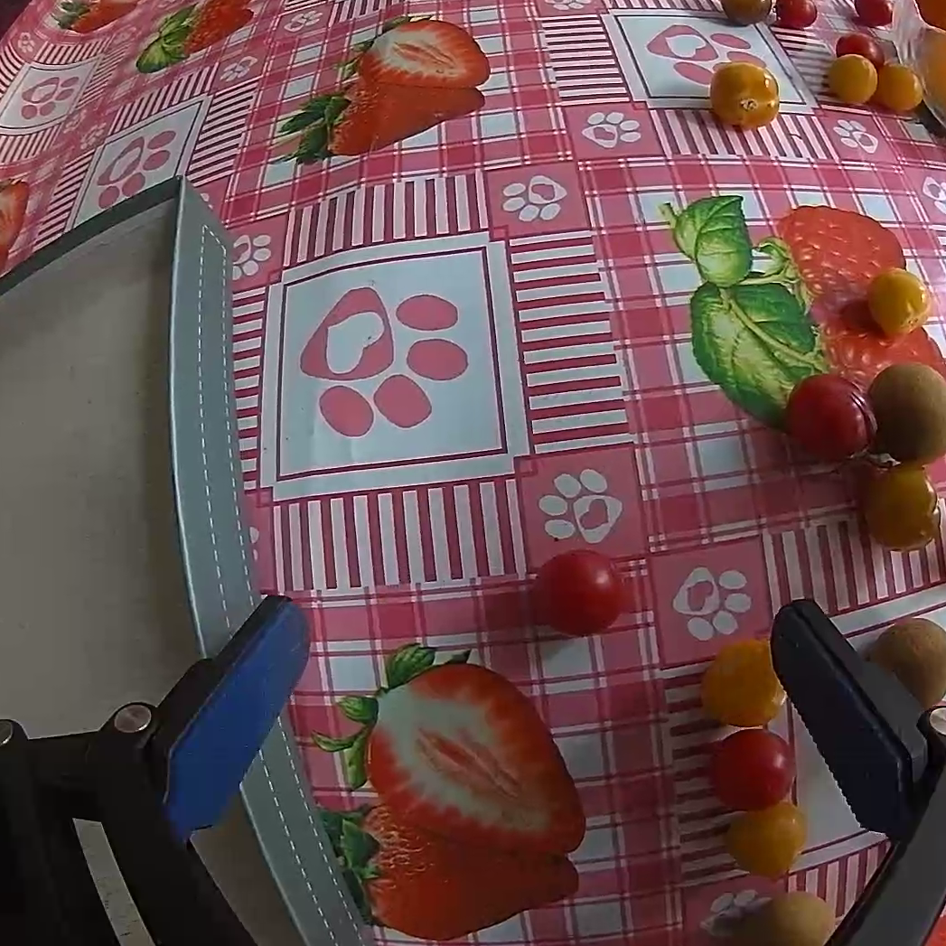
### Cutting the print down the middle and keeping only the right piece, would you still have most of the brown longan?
yes

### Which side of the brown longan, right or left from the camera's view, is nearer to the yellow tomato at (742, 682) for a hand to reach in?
left

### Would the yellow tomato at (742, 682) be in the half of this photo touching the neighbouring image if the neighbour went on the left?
no

